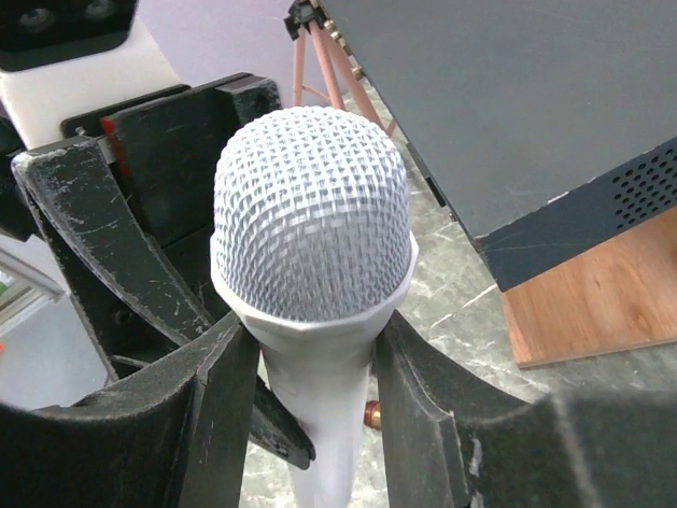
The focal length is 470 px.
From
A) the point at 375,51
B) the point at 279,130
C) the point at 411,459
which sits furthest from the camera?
the point at 375,51

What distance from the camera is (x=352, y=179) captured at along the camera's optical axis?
92 millimetres

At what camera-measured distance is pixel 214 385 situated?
87mm

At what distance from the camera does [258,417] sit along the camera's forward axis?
0.143 meters

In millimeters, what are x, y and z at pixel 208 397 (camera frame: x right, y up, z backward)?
(-23, -25, -83)

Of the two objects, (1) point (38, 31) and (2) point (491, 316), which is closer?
(1) point (38, 31)

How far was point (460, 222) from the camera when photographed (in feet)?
0.635

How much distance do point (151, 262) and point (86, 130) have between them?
46mm

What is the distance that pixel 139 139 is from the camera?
146mm

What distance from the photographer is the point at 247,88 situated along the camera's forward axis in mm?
164

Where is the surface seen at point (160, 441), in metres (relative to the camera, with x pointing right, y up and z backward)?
(-0.024, -0.025, -0.062)

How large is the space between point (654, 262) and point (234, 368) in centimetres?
46.7

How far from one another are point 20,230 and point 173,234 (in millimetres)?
150

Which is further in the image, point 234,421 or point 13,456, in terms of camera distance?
point 234,421

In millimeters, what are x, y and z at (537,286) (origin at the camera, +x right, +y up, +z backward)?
(204, -34, -479)

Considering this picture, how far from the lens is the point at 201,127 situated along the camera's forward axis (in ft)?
0.531

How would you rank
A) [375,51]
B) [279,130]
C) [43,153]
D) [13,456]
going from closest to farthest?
[13,456]
[279,130]
[43,153]
[375,51]

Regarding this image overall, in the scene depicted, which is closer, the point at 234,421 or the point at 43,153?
the point at 234,421

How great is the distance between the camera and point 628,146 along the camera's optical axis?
0.560 ft

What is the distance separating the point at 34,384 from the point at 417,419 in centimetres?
92.5

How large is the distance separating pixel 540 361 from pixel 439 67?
0.310 metres

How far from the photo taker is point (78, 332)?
82.0 cm
